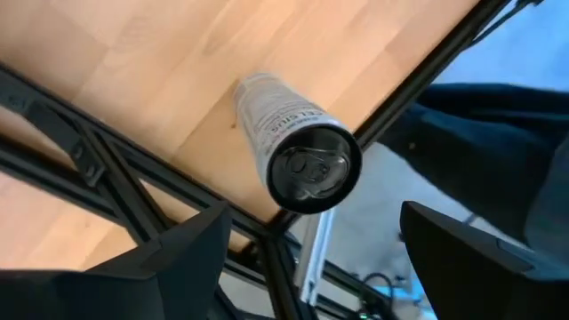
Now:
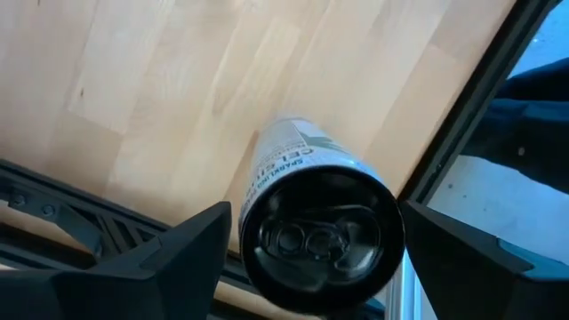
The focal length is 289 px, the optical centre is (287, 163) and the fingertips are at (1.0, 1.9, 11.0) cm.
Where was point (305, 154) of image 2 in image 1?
[318, 114]
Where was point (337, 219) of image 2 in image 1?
[326, 157]
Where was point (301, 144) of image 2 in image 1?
[309, 106]
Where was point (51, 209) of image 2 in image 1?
[21, 102]
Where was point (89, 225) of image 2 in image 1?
[66, 126]
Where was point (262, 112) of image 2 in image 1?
[247, 64]
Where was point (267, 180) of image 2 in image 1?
[294, 125]
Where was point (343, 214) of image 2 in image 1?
[330, 155]
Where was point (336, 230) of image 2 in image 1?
[324, 164]
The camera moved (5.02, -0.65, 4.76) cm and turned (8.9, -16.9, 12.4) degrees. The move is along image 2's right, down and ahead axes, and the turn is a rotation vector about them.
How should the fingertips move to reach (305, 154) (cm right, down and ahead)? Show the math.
Same point in image 1: (318, 114)
Lens distortion: small
Corrected for the turn = (318, 114) rotated by (-8.9, 16.9, -12.4) degrees = (401, 142)
Shift in x = 401 - 305 = 96 px
Pixels from centre = 401 - 287 = 114 px
Depth = (focal length * move right - pixels from centre * move ahead) / shift = (289 * 5.02 - 114 * 4.76) / 96 = (1450.78 - 542.64) / 96 = 908.14 / 96 = 9.5 cm
Right of the camera = (x - centre x) * depth / focal length = (305 - 287) * 9.5 / 289 = 0.6 cm
Down from the camera = (y - centre y) * depth / focal length = (154 - 163) * 9.5 / 289 = -0.3 cm
Offset = (right, down, depth) - fingertips = (0.6, -0.3, 9.5) - (1.0, 1.9, 11.0) = (-0.4, -2.2, -1.5) cm
If I closed now, would that point be between the fingertips? no
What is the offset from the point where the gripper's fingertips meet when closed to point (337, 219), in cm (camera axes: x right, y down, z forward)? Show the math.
Same point in image 1: (326, 157)
Lens distortion: small
Corrected for the turn = (326, 157) rotated by (-8.9, 16.9, -12.4) degrees = (422, 185)
Shift in x = 422 - 337 = 85 px
Pixels from centre = 422 - 287 = 135 px
Depth = (focal length * move right - pixels from centre * move ahead) / shift = (289 * 5.02 - 135 * 4.76) / 85 = (1450.78 - 642.6) / 85 = 808.18 / 85 = 9.5 cm
Right of the camera = (x - centre x) * depth / focal length = (337 - 287) * 9.5 / 289 = 1.6 cm
Down from the camera = (y - centre y) * depth / focal length = (219 - 163) * 9.5 / 289 = 1.8 cm
Offset = (right, down, depth) - fingertips = (1.6, 1.8, 9.5) - (1.0, 1.9, 11.0) = (0.6, -0.1, -1.5) cm
If I closed now, would that point be between the fingertips? yes
